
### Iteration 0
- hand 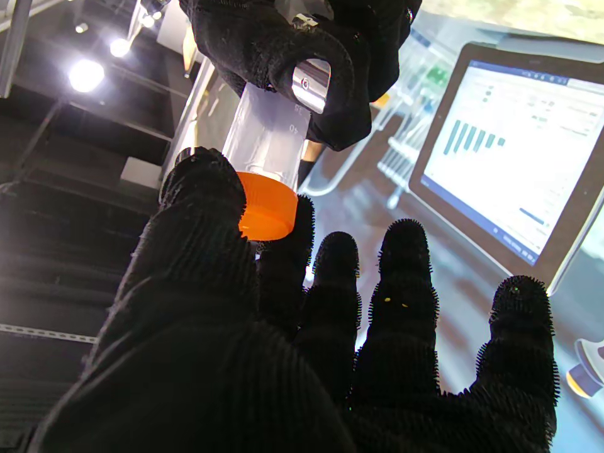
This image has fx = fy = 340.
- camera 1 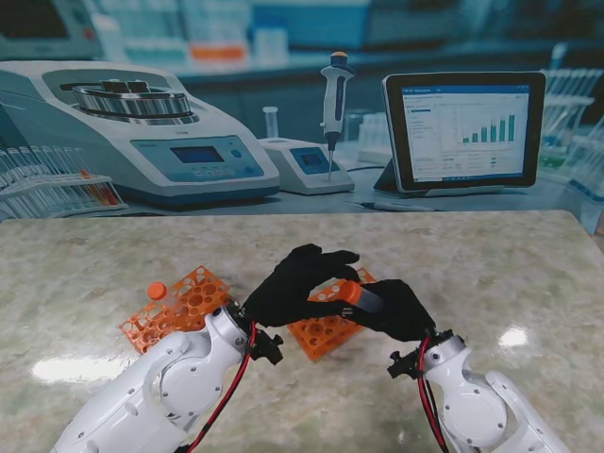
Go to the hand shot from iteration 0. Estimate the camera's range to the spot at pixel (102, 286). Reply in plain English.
The camera is 8.2 ft from the spot at pixel (102, 286).

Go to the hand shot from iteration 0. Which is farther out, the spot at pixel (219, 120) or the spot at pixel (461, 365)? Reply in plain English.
The spot at pixel (219, 120).


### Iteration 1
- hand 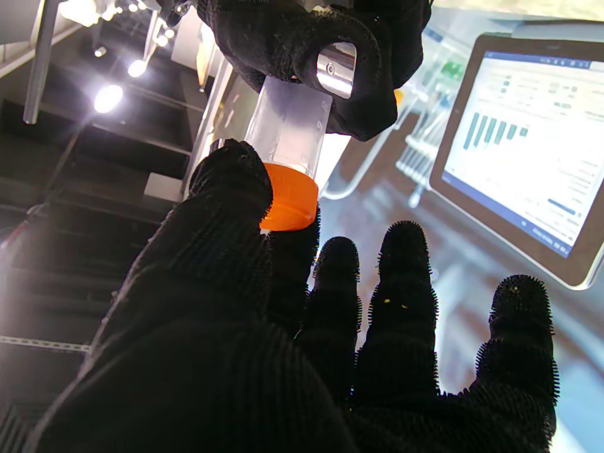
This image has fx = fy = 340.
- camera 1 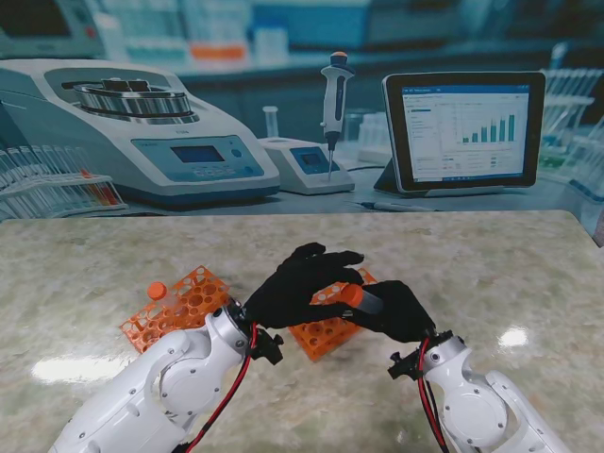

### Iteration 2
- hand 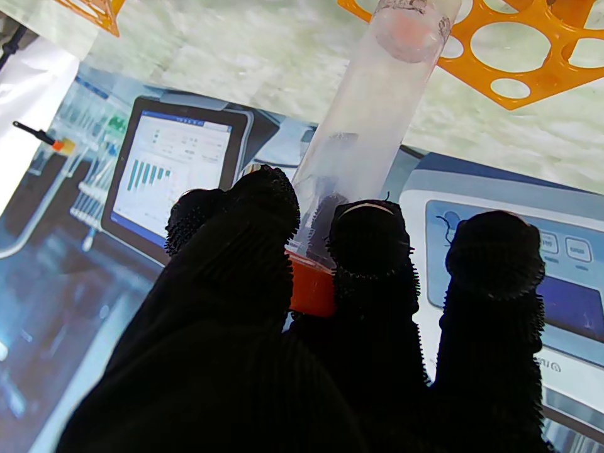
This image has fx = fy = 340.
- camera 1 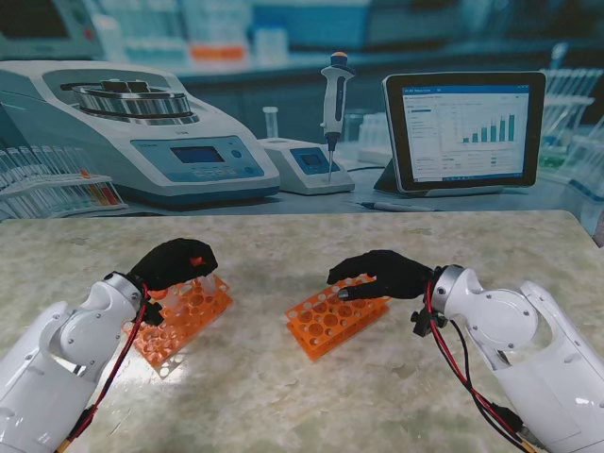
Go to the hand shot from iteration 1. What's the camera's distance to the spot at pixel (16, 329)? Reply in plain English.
The depth is 7.0 ft.

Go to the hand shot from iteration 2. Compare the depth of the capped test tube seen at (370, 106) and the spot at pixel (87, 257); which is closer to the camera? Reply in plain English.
The capped test tube seen at (370, 106) is the nearer one.

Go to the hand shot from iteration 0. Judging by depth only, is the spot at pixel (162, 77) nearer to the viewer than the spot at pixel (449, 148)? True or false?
False

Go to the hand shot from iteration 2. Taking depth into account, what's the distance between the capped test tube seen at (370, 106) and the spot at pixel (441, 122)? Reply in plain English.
That's roughly 0.8 ft.

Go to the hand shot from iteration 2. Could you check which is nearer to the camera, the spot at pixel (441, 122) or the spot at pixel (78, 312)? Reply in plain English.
Looks like the spot at pixel (441, 122).

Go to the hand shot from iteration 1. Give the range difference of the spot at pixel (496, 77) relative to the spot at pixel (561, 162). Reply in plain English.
About 0.5 ft further away.

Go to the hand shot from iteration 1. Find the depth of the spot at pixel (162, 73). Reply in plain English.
I'd estimate 14.9 ft.

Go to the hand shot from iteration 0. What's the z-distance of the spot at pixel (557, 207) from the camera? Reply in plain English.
The depth is 1.8 ft.

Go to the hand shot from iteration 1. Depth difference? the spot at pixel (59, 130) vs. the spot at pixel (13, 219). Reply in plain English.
Close to 3.3 ft.

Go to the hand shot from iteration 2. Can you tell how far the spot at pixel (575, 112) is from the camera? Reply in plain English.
It's roughly 0.7 ft from the lens.

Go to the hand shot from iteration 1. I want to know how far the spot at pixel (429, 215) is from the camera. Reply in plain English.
It's about 2.6 ft away.

